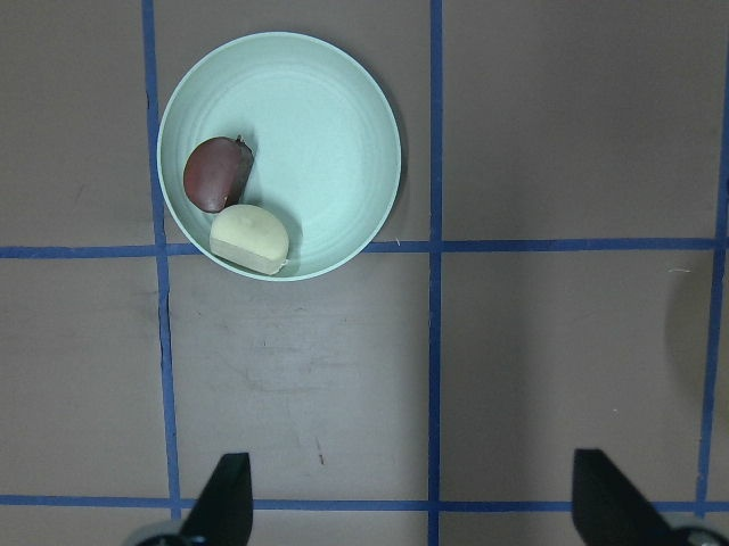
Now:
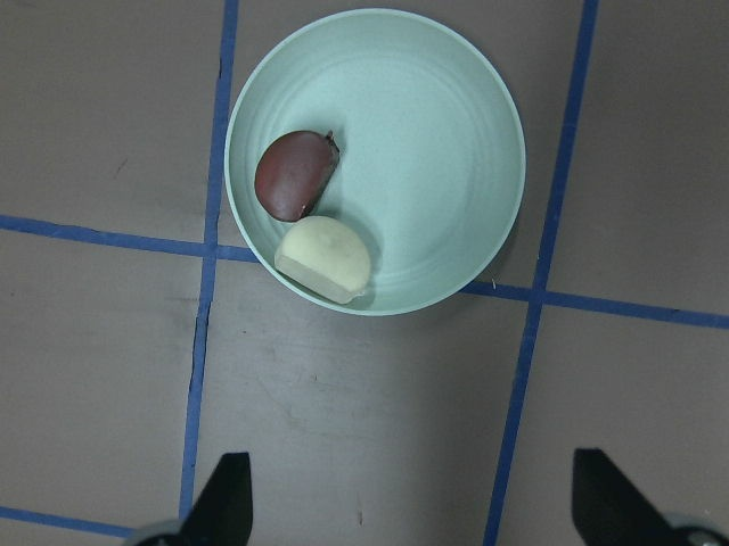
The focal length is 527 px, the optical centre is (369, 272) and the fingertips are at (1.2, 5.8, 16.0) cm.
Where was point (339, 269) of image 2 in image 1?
[261, 243]
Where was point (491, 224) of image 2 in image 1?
[383, 192]
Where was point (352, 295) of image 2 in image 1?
[277, 264]
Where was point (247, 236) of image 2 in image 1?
[185, 230]
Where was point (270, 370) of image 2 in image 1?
[226, 342]
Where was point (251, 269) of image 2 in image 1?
[197, 259]
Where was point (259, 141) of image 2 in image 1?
[186, 153]
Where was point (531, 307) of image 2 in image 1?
[432, 256]
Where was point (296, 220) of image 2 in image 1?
[221, 209]
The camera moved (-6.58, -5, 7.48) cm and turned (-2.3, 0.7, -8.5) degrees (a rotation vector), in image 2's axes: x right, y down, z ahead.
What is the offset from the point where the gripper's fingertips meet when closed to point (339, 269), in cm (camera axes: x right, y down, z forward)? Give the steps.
Match in image 1: (261, 243)
Lens distortion: small
Corrected for the turn = (261, 243) rotated by (2.3, -0.7, 8.5) degrees = (261, 205)
Parallax in x = 261 - 339 = -78 px
Pixels from centre = 261 - 369 = -108 px
Depth = (focal length × move right - pixels from centre × move ahead) / parallax = (527 × (-6.58) - (-108) × 7.48) / (-78) = (-3467.66 - (-807.84)) / (-78) = -2659.82 / (-78) = 34.1 cm
Right of the camera = (x - centre x) × depth / focal length = (339 - 369) × 34.1 / 527 = -1.9 cm
Down from the camera = (y - centre y) × depth / focal length = (269 - 272) × 34.1 / 527 = -0.2 cm
Offset = (right, down, depth) - fingertips = (-1.9, -0.2, 34.1) - (1.2, 5.8, 16.0) = (-3.1, -6.0, 18.1) cm
Is that point where the fingertips would close? no
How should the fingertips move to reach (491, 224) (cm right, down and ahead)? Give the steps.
Match in image 1: (383, 192)
Lens distortion: small
Corrected for the turn = (383, 192) rotated by (2.3, -0.7, 8.5) degrees = (390, 173)
Parallax in x = 390 - 491 = -101 px
Pixels from centre = 390 - 369 = 21 px
Depth = (focal length × move right - pixels from centre × move ahead) / parallax = (527 × (-6.58) - 21 × 7.48) / (-101) = (-3467.66 - 157.08) / (-101) = -3624.74 / (-101) = 35.9 cm
Right of the camera = (x - centre x) × depth / focal length = (491 - 369) × 35.9 / 527 = 8.3 cm
Down from the camera = (y - centre y) × depth / focal length = (224 - 272) × 35.9 / 527 = -3.3 cm
Offset = (right, down, depth) - fingertips = (8.3, -3.3, 35.9) - (1.2, 5.8, 16.0) = (7.1, -9.1, 19.9) cm
Is that point where the fingertips would close? no
